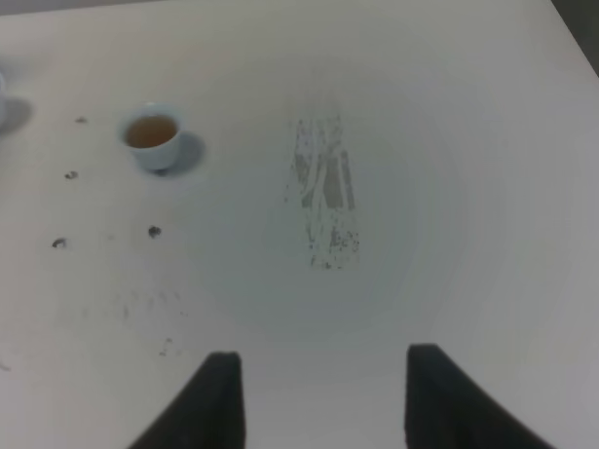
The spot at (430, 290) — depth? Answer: I'd say 43.2 cm.
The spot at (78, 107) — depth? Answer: I'd say 58.0 cm.
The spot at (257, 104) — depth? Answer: I'd say 57.2 cm.
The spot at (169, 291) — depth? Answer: I'd say 44.1 cm.
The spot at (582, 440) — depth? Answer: I'd say 36.1 cm.
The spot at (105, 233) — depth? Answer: I'd say 47.9 cm.
